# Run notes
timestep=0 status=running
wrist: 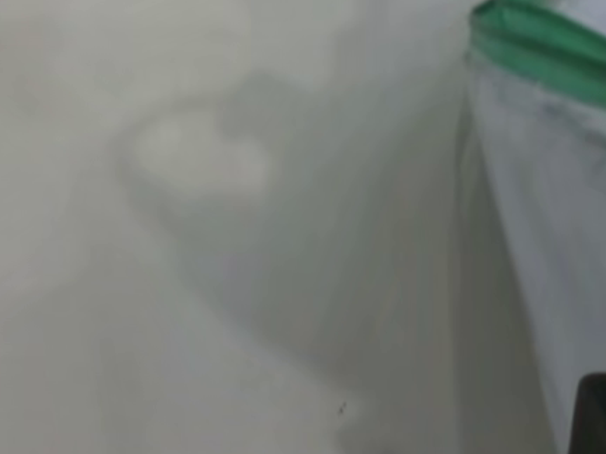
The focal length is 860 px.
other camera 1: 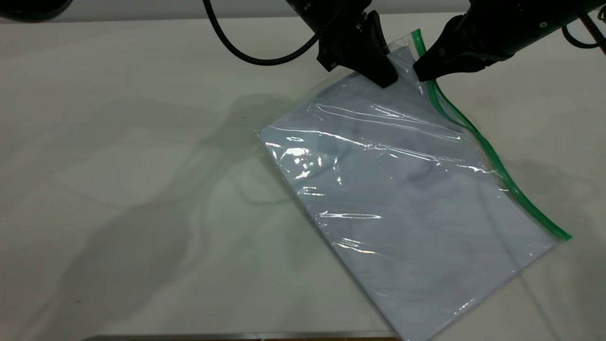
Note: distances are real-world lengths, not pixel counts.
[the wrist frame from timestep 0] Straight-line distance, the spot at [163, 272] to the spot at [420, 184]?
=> Measured in 3D, the distance from the spot at [163, 272] to the spot at [420, 184] is 9.2 cm.
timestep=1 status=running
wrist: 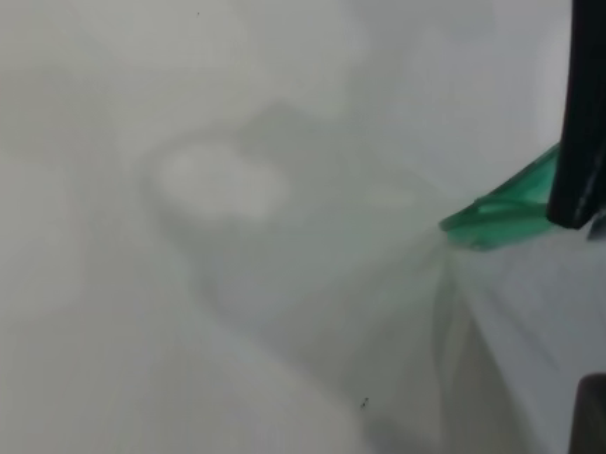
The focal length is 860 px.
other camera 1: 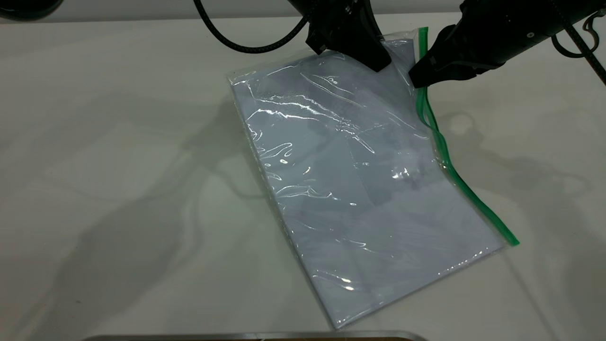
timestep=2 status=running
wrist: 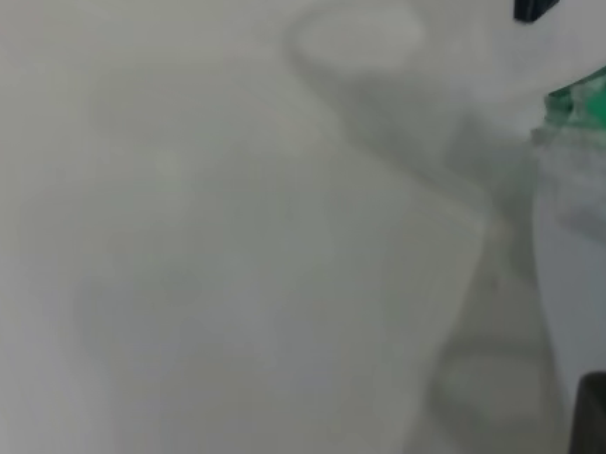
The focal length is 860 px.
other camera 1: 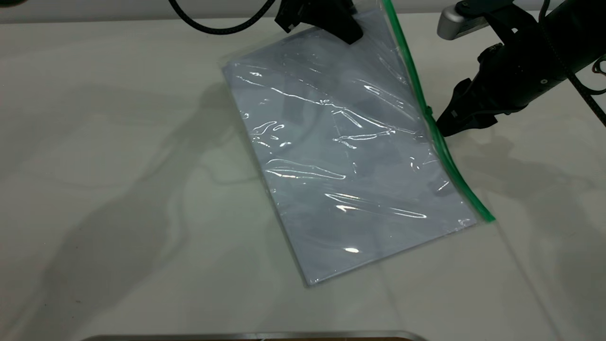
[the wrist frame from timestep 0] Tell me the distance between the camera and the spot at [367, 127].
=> In camera coordinates, the spot at [367, 127] has a depth of 30.5 cm.
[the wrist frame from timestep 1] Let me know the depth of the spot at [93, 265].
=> The depth of the spot at [93, 265] is 29.7 cm.
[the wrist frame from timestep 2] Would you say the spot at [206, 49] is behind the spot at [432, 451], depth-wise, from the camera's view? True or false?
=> true
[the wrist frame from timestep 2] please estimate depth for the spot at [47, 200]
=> The spot at [47, 200] lies at roughly 33.6 cm from the camera.
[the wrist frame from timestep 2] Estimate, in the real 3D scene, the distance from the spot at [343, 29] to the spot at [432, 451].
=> A straight line from the spot at [343, 29] to the spot at [432, 451] would be 17.7 cm long.
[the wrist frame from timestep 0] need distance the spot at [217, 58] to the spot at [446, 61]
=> Measured in 3D, the distance from the spot at [217, 58] to the spot at [446, 61] is 8.5 cm.
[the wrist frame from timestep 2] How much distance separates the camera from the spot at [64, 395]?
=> The spot at [64, 395] has a depth from the camera of 30.3 cm.
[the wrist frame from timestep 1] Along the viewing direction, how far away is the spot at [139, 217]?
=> The spot at [139, 217] sits 30.7 cm from the camera.
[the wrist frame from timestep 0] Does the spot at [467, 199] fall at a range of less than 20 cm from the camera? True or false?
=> false
